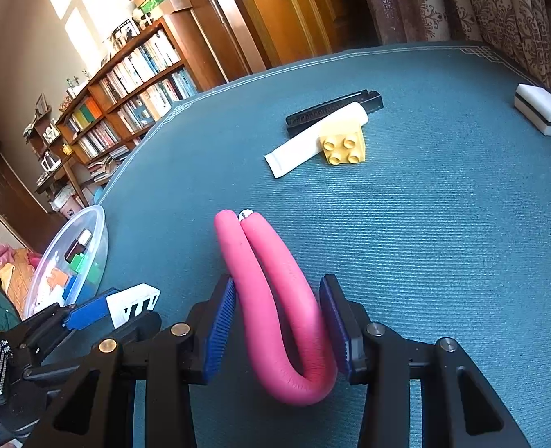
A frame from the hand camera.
- additional distance point (341, 173) beyond point (231, 345): 0.052 m
- direct distance point (465, 72)–point (335, 89): 0.193 m
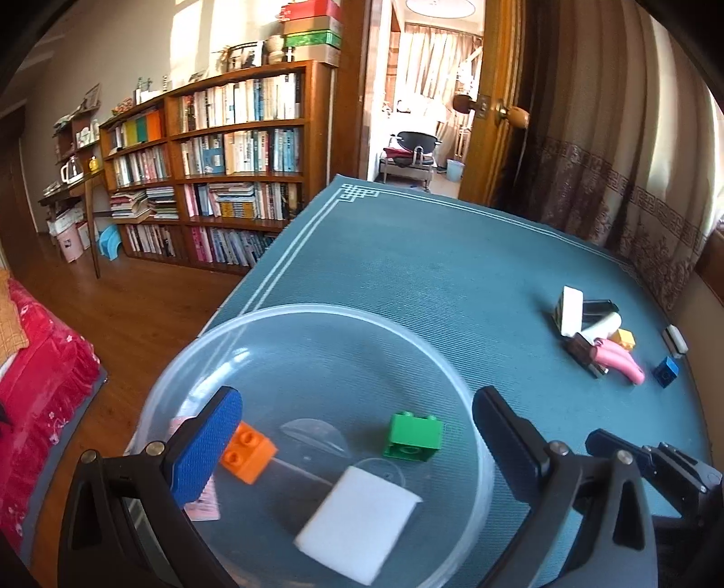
- additional distance point (211, 94) beyond point (484, 177): 0.299 m
- direct distance point (313, 420)–point (212, 245): 1.526 m
